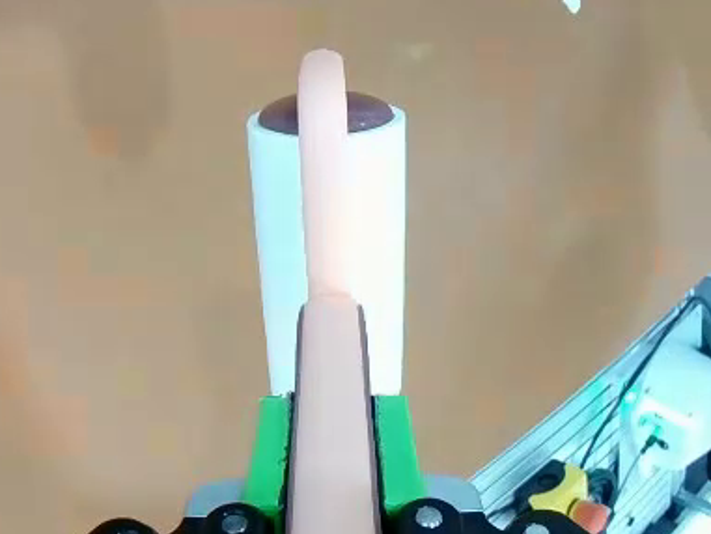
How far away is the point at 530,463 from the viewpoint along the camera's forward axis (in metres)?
0.80

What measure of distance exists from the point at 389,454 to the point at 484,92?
407 mm

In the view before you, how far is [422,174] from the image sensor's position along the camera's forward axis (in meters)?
0.48

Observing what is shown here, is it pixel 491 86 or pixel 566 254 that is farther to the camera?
pixel 566 254

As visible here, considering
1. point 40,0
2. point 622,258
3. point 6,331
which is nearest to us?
point 40,0

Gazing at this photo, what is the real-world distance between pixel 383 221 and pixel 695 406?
841 mm

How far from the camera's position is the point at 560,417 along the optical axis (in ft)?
2.68

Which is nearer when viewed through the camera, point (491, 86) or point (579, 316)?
point (491, 86)

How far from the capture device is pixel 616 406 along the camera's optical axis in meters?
0.89

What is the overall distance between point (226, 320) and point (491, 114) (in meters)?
0.26

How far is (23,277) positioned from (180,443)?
0.488 ft

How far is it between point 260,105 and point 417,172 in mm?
131

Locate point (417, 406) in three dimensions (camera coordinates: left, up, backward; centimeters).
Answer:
(-4.9, -11.0, -52.7)

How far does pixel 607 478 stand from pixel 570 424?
14.2 centimetres

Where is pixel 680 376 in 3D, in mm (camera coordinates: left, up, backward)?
(-464, -156, -883)

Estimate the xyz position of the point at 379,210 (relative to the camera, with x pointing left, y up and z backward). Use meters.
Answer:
(-0.007, 0.015, -0.181)

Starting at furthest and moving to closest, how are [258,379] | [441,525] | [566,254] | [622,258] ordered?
[622,258], [566,254], [258,379], [441,525]

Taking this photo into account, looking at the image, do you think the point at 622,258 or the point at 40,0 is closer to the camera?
the point at 40,0

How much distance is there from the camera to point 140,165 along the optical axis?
0.36 meters

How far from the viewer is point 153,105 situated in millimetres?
361

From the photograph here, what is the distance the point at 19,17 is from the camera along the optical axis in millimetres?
306

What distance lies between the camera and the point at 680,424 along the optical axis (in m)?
0.87

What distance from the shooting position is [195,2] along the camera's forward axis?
359mm
